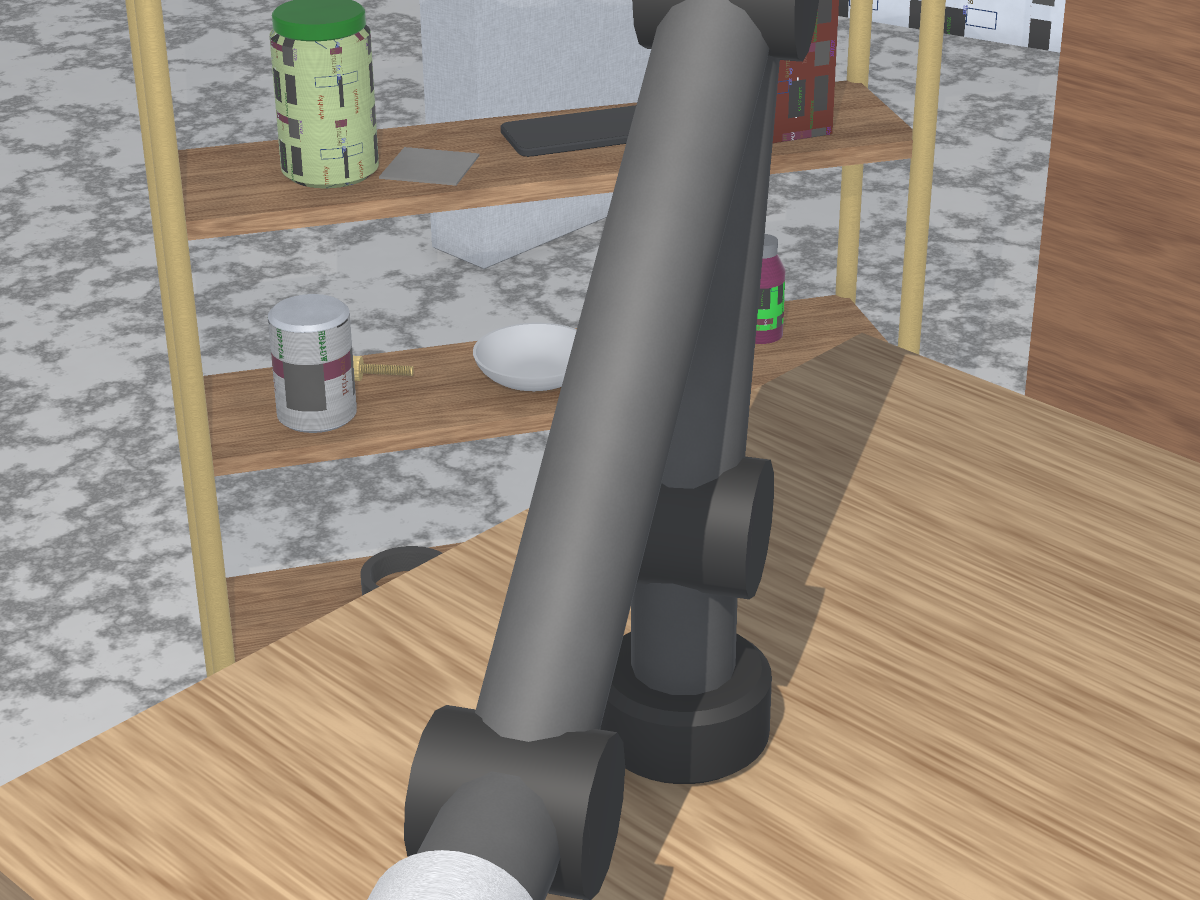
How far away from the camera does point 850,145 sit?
1.949m

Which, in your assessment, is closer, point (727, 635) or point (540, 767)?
point (540, 767)

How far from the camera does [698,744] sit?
81.9 cm

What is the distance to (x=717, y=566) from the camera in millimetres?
784

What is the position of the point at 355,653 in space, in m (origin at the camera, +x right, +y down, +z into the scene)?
(-0.104, 0.087, 0.911)

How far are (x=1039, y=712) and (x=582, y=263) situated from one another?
2.609m

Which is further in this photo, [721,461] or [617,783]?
[721,461]

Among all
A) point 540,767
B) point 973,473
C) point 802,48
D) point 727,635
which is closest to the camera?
point 540,767

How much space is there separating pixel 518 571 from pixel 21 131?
11.463 ft

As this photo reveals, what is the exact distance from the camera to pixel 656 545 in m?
0.787

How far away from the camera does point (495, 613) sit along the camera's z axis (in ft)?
3.074

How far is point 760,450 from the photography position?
1.061m

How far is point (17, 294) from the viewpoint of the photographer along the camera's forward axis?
3.355 metres

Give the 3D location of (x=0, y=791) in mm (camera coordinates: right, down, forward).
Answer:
(-234, 133, 832)

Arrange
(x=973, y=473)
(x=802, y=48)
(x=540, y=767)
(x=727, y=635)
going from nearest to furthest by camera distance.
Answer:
(x=540, y=767), (x=802, y=48), (x=727, y=635), (x=973, y=473)

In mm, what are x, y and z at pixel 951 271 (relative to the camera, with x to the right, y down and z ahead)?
(561, -285, 3403)

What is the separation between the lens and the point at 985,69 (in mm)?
4222

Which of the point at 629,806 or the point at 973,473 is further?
the point at 973,473

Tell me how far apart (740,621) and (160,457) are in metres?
2.081

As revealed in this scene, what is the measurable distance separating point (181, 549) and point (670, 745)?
6.432ft

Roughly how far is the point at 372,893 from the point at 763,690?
0.854ft

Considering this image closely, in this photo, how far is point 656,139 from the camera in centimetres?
72.5

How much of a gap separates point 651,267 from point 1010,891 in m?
0.267
